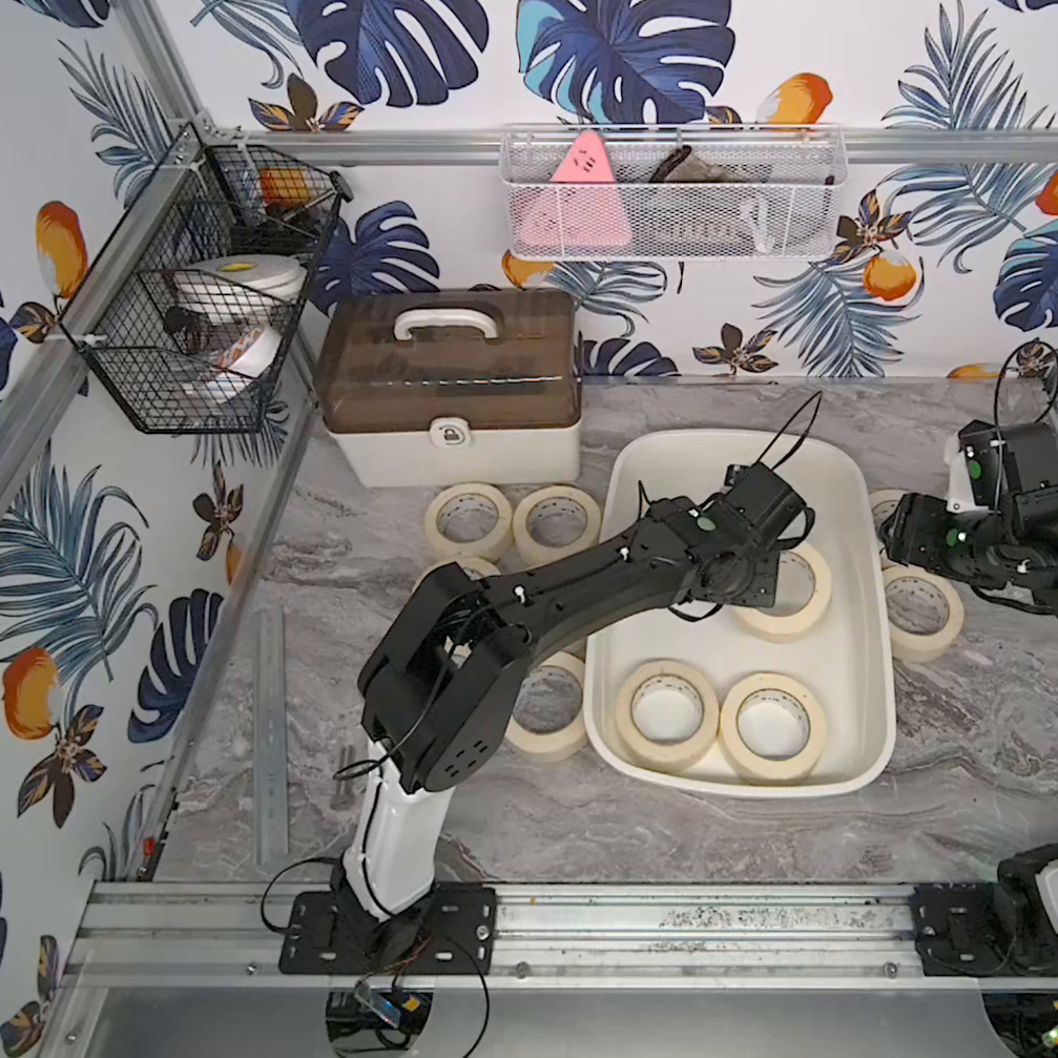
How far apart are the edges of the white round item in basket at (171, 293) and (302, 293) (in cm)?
12.7
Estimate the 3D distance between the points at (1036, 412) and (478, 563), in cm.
86.2
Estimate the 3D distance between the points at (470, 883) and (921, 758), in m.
0.501
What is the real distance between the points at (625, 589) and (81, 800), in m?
0.611
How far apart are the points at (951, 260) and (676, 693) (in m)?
0.705
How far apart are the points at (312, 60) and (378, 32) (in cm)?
8.9
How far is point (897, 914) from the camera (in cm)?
77.4
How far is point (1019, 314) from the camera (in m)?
1.171
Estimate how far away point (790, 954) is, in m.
0.751
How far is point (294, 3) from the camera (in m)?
0.839
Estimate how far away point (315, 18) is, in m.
0.852
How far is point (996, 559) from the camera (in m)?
0.621
